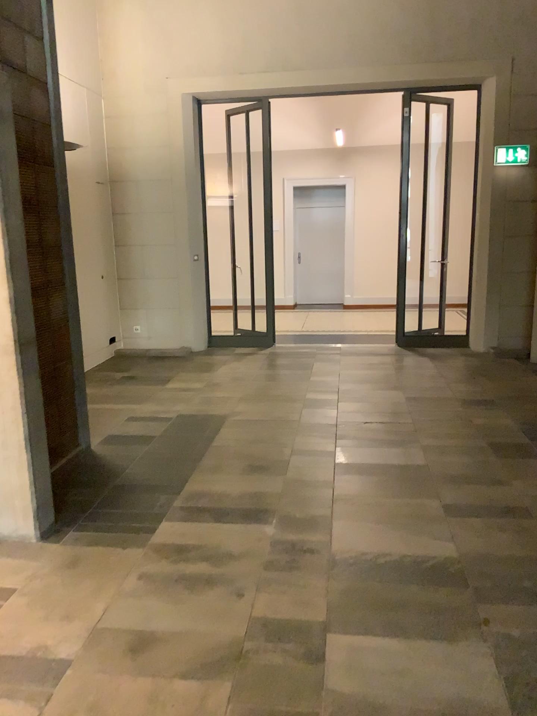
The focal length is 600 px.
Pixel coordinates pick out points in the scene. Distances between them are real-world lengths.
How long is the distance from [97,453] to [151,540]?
1341 mm

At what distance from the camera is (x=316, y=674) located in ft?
6.76

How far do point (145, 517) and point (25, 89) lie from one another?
2.62m

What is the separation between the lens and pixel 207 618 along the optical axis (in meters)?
2.38

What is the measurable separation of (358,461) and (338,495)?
1.73ft

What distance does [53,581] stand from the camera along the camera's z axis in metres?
2.65

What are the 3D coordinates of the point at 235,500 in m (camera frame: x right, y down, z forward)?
(-0.19, 0.86, 3.40)

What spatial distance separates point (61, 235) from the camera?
153 inches

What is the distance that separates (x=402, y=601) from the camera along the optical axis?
2443mm

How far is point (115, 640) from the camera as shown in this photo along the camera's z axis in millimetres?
2262

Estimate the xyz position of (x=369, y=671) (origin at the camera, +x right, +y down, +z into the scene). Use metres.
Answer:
(0.35, 1.11, 2.07)

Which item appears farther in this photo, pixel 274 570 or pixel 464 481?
pixel 464 481

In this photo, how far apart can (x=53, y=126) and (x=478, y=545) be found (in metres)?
3.48

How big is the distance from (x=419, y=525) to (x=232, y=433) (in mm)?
1824

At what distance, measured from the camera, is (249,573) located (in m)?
2.68

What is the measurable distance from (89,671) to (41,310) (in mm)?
2343

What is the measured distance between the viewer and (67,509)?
11.0 feet

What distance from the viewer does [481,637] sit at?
2223mm

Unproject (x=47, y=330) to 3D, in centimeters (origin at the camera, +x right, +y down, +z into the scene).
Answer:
(-142, -13, 385)
